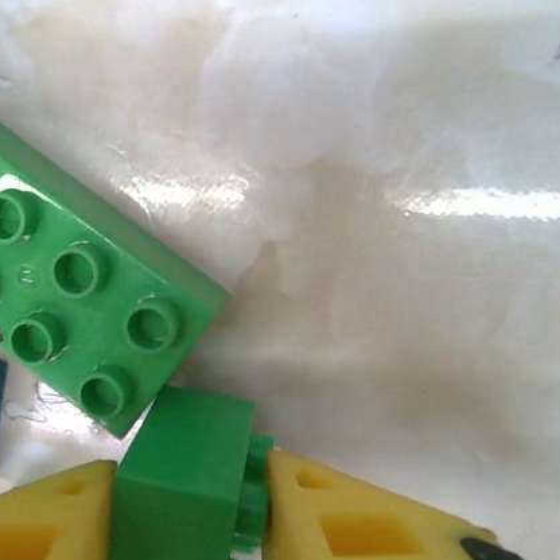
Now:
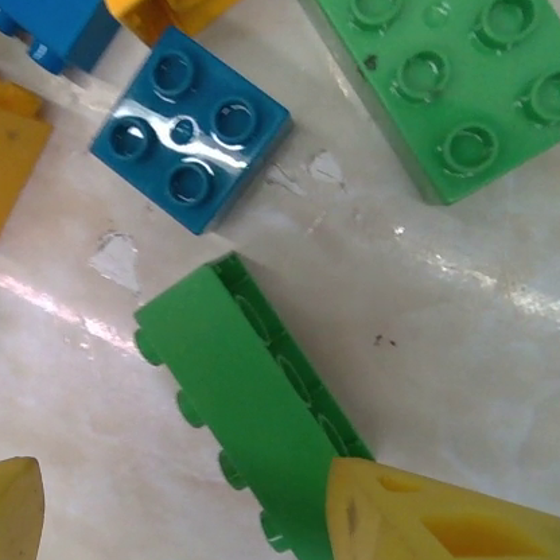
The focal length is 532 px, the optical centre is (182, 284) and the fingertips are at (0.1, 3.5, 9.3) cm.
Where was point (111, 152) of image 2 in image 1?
out of view
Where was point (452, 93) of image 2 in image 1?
[73, 340]
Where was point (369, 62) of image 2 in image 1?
out of view
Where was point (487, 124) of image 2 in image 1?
[103, 371]
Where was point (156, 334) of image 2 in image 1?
out of view
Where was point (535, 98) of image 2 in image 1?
[132, 335]
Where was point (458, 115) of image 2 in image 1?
[86, 359]
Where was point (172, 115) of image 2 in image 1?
out of view
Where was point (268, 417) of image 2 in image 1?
out of view
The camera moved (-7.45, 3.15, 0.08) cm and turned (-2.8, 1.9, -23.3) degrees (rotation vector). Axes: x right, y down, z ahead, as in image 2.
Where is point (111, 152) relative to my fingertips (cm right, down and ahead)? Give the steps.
Match in image 1: out of view, so can't triangulate
Estimated depth ≈ 11.3 cm
Right of the camera = (x − centre x) × depth / focal length = (111 − 182) × 11.3 / 532 = -1.5 cm
Down from the camera = (y − centre y) × depth / focal length = (152 − 284) × 11.3 / 532 = -2.8 cm
From the fingertips = (right, down, depth) − fingertips = (-1.5, -2.8, 11.3) − (0.1, 3.5, 9.3) = (-1.6, -6.3, 2.0) cm
Between the fingers? no
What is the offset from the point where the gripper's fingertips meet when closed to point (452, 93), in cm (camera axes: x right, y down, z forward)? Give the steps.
Match in image 1: (73, 340)
Lens distortion: small
Corrected for the turn = (73, 340) rotated by (2.8, -1.9, 23.3) degrees = (47, 263)
Shift in x = 47 − 452 = -405 px
Pixels from centre = 47 − 182 = -135 px
Depth = (focal length × move right − pixels from centre × move ahead) / shift = (532 × (-7.45) − (-135) × 0.08) / (-405) = (-3963.4 − (-10.8)) / (-405) = -3952.6 / (-405) = 9.8 cm
Right of the camera = (x − centre x) × depth / focal length = (452 − 182) × 9.8 / 532 = 5.0 cm
Down from the camera = (y − centre y) × depth / focal length = (93 − 284) × 9.8 / 532 = -3.5 cm
From the fingertips = (right, down, depth) − fingertips = (5.0, -3.5, 9.8) − (0.1, 3.5, 9.3) = (4.9, -7.0, 0.5) cm
Between the fingers? no
